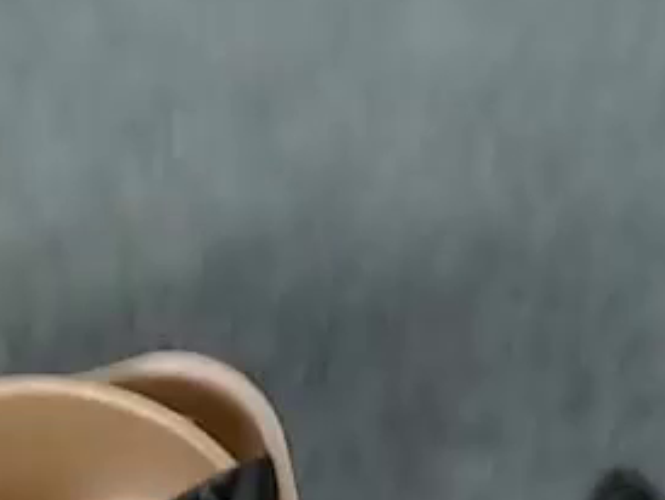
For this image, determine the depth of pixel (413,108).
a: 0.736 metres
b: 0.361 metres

b

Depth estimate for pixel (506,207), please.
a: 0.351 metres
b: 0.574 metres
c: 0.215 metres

a

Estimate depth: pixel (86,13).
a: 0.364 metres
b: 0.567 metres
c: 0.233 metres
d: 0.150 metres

a

